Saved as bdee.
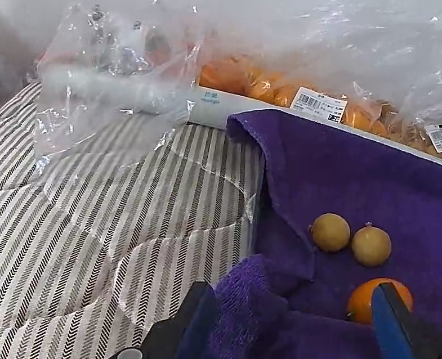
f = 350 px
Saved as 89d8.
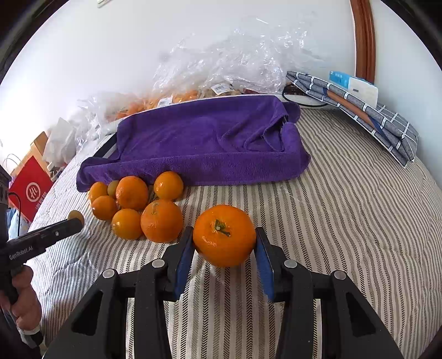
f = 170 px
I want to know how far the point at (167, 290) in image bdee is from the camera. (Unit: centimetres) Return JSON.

{"answer_cm": 17.7}

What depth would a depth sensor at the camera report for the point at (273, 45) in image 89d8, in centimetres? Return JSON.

{"answer_cm": 24.7}

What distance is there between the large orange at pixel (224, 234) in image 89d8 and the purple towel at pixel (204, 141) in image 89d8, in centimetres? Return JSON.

{"answer_cm": 19.1}

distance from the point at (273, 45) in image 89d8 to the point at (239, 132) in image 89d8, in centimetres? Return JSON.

{"answer_cm": 22.2}

